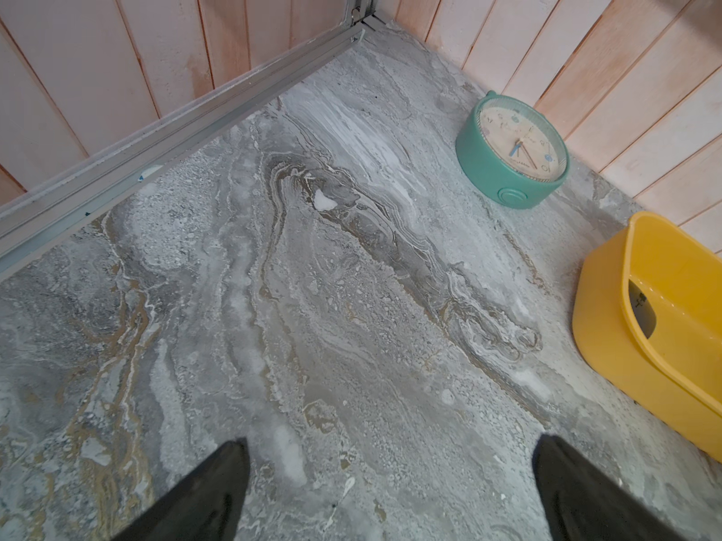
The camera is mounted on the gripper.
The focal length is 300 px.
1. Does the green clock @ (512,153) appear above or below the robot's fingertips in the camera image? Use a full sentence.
The green clock @ (512,153) appears above the robot's fingertips in the camera image.
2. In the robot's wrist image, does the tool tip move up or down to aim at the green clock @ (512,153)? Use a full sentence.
In the camera picture, the jaws need to travel toward the green clock @ (512,153) by going up.
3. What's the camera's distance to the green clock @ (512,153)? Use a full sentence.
From the viewpoint of this photo, the green clock @ (512,153) is 31.8 cm away.
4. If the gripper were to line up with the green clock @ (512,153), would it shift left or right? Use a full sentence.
Relative to the end effector, the green clock @ (512,153) falls on the right.
